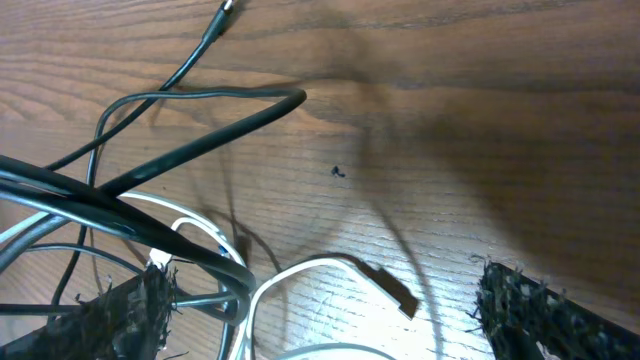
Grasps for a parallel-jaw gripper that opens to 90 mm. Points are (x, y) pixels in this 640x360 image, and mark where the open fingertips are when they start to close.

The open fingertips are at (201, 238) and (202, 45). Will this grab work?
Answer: Yes

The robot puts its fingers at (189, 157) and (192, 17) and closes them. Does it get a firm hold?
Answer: No

